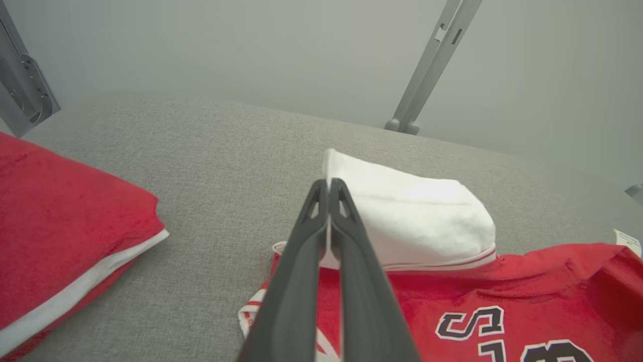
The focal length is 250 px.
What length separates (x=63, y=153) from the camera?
253mm

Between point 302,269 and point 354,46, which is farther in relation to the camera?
point 354,46

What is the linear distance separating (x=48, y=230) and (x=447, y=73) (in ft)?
2.48

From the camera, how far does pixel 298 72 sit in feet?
2.04

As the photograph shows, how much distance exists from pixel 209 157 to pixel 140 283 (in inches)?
5.63

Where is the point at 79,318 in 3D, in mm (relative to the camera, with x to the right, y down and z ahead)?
(-163, 99, 156)

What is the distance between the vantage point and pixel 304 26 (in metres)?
0.55

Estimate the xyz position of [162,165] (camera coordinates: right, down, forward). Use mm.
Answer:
(-169, -8, 259)

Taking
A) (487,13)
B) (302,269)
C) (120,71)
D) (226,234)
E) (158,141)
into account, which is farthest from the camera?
(120,71)

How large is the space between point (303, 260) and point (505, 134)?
92.6 cm

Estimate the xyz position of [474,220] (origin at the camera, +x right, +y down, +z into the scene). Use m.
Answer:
(0.097, 0.030, 0.152)

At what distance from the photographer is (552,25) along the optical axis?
0.54 meters

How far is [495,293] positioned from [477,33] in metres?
0.60

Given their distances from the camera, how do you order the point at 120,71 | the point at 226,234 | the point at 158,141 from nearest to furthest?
the point at 226,234 < the point at 158,141 < the point at 120,71

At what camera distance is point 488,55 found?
59.8 centimetres

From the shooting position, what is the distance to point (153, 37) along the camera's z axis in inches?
22.02

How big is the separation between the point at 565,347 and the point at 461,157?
0.28 meters

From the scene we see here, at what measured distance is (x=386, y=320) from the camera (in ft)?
0.18

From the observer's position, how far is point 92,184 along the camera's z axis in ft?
0.51

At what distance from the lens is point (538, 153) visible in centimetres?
81.4

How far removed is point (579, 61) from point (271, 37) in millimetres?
791

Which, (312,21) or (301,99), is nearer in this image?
(312,21)

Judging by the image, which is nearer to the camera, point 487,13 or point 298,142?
point 298,142
